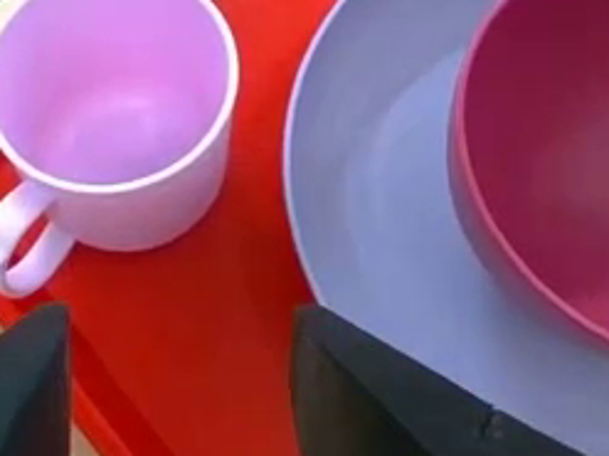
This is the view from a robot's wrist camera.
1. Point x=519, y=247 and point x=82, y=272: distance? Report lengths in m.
0.169
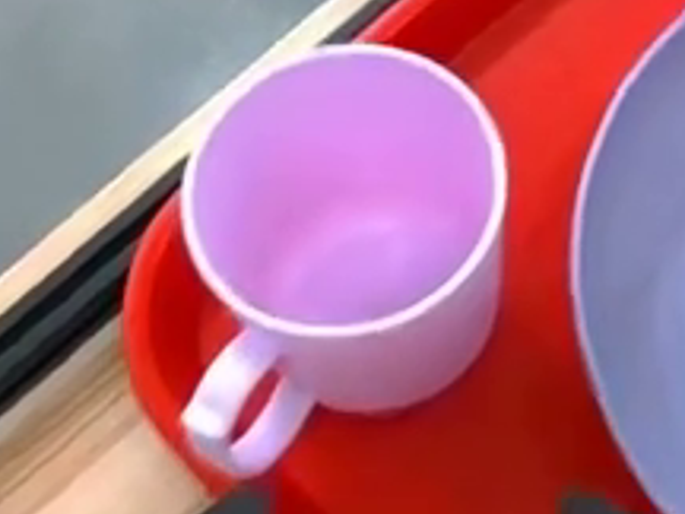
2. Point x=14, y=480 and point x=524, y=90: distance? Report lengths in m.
0.227
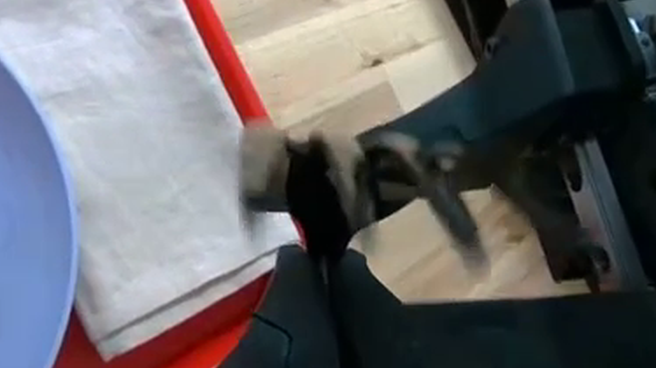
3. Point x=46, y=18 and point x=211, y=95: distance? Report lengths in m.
0.092
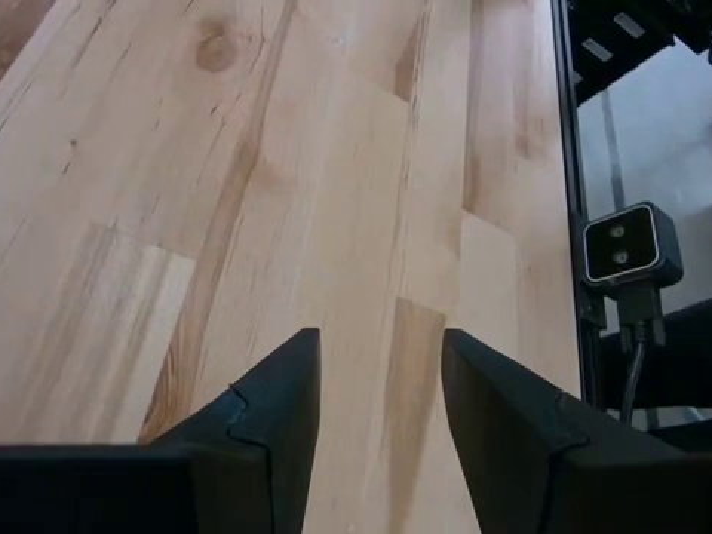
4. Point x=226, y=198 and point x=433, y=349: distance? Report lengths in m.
0.123
